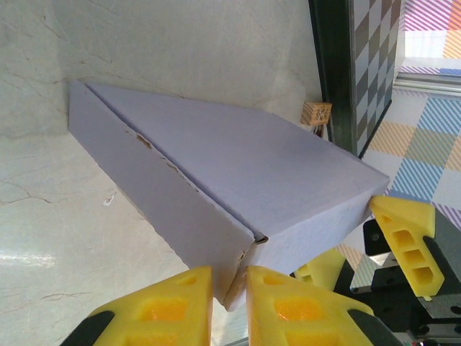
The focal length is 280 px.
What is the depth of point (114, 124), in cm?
13.1
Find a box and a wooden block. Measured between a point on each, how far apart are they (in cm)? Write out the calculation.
Box: pixel (240, 189), depth ~ 11.1 cm
Wooden block: pixel (315, 112), depth ~ 36.7 cm
Offset across the image ~ 14.0 cm
Depth offset = 36.7 - 11.1 = 25.6 cm
Distance = sqrt(offset across the image**2 + depth offset**2) = sqrt(14.0**2 + 25.6**2) = 29.2 cm
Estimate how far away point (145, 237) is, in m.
0.229
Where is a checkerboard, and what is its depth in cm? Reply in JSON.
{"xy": [377, 17], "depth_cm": 35.8}
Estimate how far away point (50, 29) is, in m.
0.139
